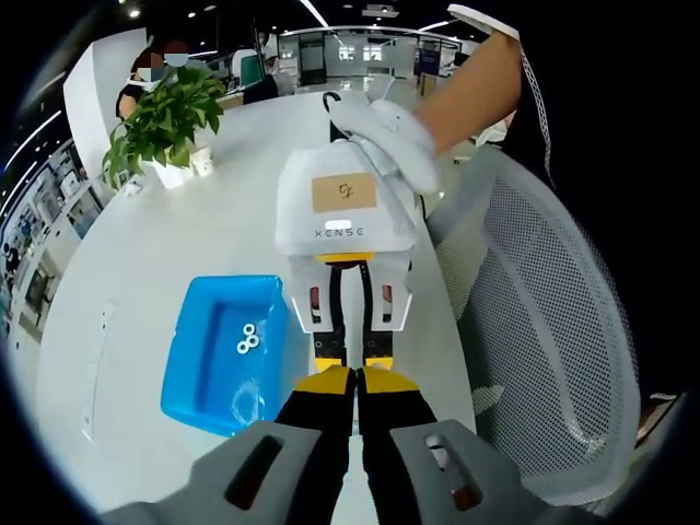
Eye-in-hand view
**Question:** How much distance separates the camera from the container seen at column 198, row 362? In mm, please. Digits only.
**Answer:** 206

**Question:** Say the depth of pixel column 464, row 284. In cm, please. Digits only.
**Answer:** 31.2

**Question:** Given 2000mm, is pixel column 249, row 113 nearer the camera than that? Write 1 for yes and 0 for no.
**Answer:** 1

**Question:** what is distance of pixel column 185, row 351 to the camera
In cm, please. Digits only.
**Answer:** 19.0

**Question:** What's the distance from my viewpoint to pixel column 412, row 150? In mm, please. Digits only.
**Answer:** 85

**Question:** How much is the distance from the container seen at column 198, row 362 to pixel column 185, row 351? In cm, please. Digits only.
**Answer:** 2.4

